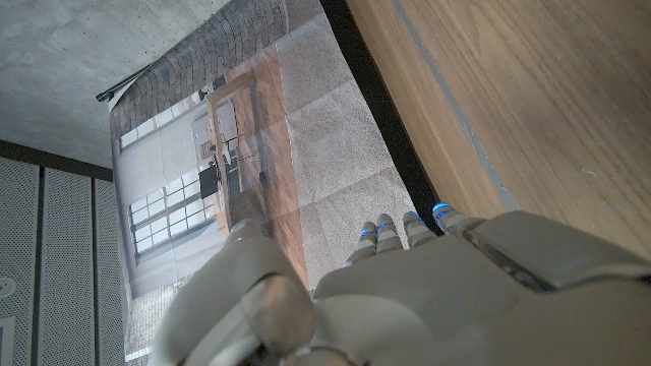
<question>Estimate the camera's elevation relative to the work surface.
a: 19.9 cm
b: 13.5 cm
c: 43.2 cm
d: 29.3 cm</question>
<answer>b</answer>
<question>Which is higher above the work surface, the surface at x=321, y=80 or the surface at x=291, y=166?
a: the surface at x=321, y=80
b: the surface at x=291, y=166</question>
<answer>b</answer>
